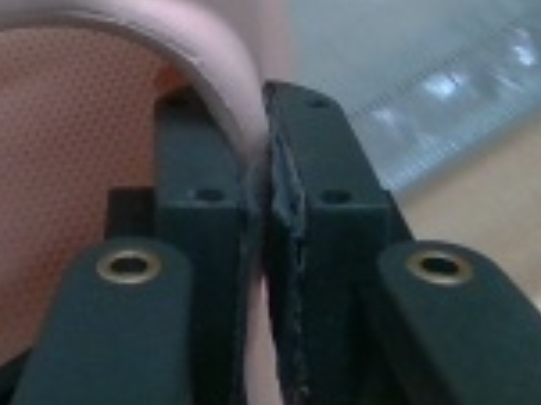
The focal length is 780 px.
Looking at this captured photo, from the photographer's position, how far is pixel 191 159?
9.3 cm

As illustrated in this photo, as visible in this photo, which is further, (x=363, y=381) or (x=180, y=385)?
(x=363, y=381)

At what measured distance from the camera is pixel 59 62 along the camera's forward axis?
0.466 feet

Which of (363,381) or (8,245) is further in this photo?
(8,245)

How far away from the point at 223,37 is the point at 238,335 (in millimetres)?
40

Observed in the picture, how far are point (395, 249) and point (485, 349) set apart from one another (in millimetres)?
17

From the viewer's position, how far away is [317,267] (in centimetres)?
8.4

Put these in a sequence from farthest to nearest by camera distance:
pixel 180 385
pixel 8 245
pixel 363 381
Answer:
pixel 8 245
pixel 363 381
pixel 180 385

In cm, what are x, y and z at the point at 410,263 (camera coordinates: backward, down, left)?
(-7.9, 0.6, -1.3)

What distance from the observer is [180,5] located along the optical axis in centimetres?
10.1

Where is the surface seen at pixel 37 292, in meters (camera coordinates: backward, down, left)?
(-0.151, 0.018, 0.046)

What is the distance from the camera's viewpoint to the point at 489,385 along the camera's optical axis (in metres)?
0.063

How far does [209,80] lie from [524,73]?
164 millimetres

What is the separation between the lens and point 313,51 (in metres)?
0.243

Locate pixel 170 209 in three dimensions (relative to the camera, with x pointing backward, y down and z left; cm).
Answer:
(-8.3, 0.1, 1.1)

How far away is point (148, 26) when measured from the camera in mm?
95

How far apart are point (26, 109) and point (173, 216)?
74mm

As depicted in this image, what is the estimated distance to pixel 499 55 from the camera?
0.243 m

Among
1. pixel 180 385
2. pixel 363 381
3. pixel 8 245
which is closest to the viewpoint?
pixel 180 385

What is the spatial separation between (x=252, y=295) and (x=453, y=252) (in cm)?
2.6

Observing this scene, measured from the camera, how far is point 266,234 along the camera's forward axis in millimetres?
95
